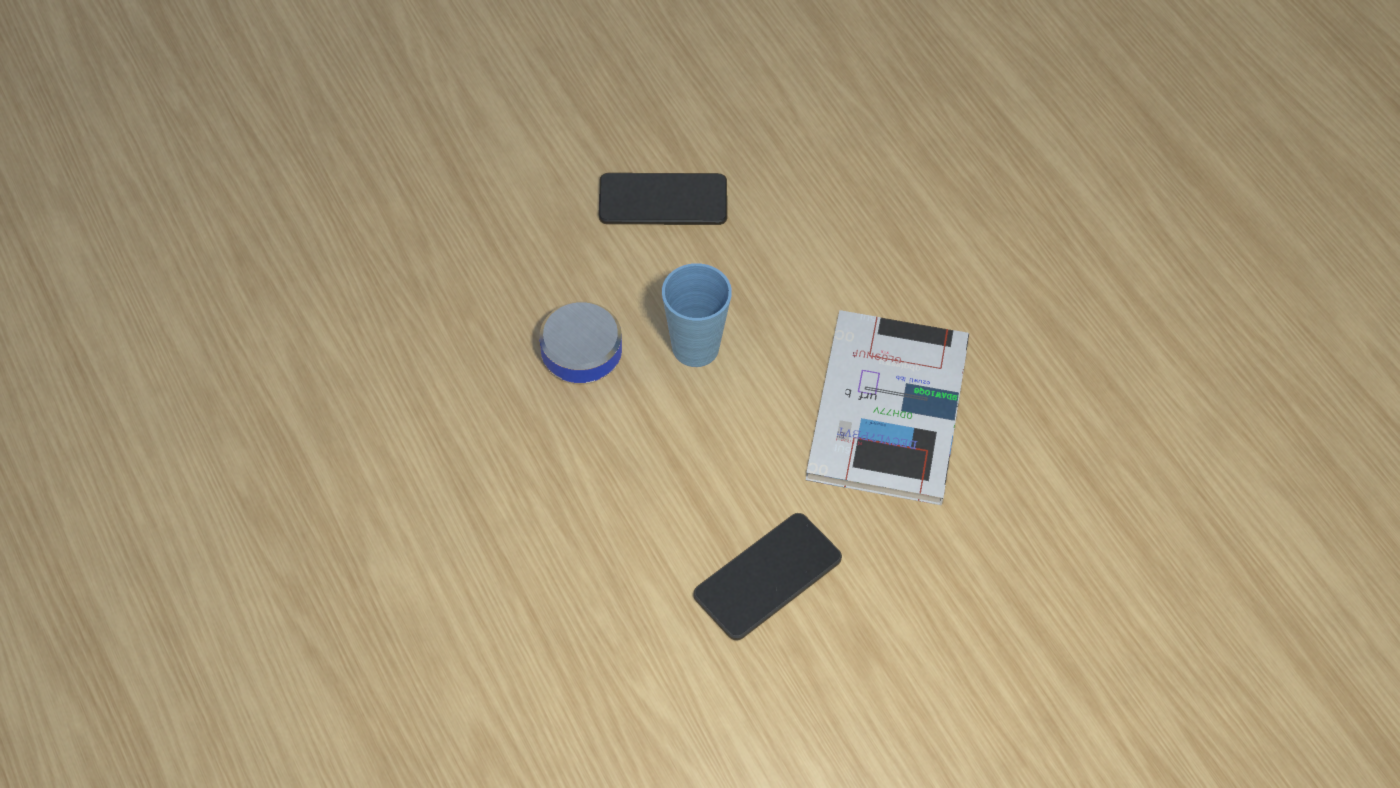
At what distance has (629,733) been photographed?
69.99 inches

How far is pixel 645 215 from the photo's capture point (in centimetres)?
208.9

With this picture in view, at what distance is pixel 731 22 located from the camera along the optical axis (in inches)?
88.66

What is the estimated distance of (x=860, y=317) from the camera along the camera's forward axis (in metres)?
2.011

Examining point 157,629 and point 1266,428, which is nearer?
point 157,629

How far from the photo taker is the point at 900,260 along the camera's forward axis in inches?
81.53

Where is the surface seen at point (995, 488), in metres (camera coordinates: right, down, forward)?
(0.297, 0.095, 1.922)

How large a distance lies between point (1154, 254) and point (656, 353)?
557 millimetres

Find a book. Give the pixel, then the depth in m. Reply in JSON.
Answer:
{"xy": [888, 408], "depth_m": 1.952}

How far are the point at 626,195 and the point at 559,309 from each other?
7.30 inches

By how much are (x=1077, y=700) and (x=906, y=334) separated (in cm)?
42.7

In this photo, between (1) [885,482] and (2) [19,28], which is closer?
(1) [885,482]

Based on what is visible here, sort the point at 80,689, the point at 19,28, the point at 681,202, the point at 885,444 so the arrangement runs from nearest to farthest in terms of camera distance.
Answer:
the point at 80,689 → the point at 885,444 → the point at 681,202 → the point at 19,28

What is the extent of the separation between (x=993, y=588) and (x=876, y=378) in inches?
10.03

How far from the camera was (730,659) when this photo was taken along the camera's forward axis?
5.967ft

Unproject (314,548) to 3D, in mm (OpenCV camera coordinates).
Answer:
(-379, 152, 1876)

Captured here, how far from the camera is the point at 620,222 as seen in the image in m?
2.087

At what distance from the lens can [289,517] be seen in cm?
189.4

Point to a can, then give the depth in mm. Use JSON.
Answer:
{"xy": [581, 342], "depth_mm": 1967}
